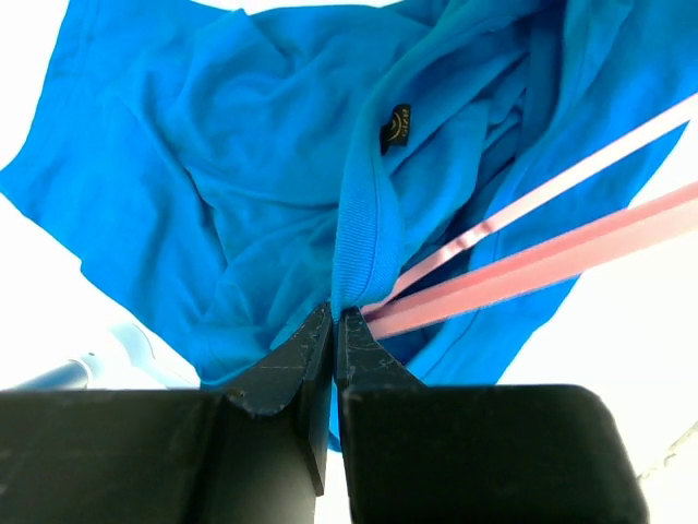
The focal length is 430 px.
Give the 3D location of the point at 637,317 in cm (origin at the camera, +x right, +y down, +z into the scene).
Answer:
(17.1, 2.9, 25.3)

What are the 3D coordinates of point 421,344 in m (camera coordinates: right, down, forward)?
(0.039, 0.042, 0.237)

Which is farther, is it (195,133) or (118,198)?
(118,198)

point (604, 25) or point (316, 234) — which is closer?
point (604, 25)

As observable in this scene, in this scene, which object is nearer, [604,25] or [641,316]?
[604,25]

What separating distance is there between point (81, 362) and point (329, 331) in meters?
0.246

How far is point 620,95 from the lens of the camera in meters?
0.209

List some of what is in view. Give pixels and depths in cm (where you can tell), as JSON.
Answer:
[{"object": "pink hanger bars", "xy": [524, 274]}, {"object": "t-shirt", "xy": [360, 218], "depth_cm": 13.2}]

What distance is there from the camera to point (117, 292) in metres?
0.310

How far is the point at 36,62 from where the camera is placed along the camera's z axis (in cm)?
30.1

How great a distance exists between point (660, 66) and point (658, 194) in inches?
2.76

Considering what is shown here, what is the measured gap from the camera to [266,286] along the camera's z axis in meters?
0.287

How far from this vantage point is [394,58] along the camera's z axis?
0.789 ft

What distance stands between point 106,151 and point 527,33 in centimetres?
26.5

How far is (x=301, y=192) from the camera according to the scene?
265 millimetres

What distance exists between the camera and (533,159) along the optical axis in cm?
22.2

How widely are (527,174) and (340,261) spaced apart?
14.5 centimetres

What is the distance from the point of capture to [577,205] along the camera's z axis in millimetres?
236
